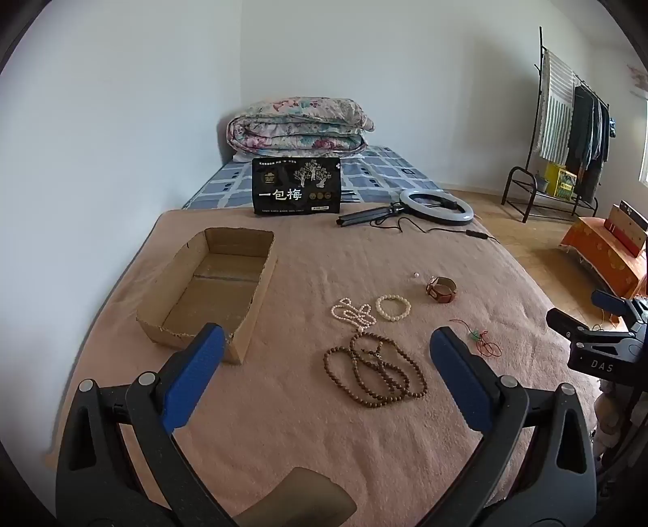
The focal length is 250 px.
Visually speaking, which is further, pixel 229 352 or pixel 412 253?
pixel 412 253

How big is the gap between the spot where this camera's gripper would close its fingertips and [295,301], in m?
0.291

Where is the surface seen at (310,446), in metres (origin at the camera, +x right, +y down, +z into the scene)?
(-0.017, 0.218, 0.223)

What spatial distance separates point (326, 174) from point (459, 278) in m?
0.421

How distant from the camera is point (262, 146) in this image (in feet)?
3.735

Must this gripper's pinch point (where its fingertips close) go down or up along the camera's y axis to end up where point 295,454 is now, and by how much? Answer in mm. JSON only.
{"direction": "down", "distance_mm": 190}

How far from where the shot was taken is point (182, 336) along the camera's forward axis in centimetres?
26.8

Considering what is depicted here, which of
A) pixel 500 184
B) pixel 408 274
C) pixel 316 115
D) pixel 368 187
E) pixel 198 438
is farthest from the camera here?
pixel 500 184

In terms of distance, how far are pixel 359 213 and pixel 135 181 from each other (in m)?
0.603

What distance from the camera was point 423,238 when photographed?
591 millimetres

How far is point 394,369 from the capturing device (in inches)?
12.18

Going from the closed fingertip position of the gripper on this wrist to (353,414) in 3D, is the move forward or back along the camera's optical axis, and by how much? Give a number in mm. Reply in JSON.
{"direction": "forward", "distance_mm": 127}

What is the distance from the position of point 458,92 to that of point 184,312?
6.956ft

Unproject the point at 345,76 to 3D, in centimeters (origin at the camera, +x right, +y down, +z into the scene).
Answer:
(13.7, -119.8, 136.1)

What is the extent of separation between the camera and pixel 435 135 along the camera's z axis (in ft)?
5.352

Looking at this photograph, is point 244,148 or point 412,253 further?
point 244,148

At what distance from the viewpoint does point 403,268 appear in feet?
1.616

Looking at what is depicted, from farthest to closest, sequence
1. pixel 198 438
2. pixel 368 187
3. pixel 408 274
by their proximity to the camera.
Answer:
pixel 368 187 > pixel 408 274 > pixel 198 438

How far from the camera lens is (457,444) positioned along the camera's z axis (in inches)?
8.25

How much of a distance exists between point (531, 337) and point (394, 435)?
319mm

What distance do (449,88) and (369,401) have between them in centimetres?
203.3

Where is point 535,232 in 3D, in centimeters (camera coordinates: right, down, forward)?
(157.7, -17.1, 137.8)

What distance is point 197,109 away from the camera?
0.792 m

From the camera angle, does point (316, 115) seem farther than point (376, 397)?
Yes

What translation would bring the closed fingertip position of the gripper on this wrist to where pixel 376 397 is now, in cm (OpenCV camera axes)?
(6.4, 14.1, 14.1)

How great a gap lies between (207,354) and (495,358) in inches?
16.13

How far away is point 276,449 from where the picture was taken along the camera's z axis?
21.8cm
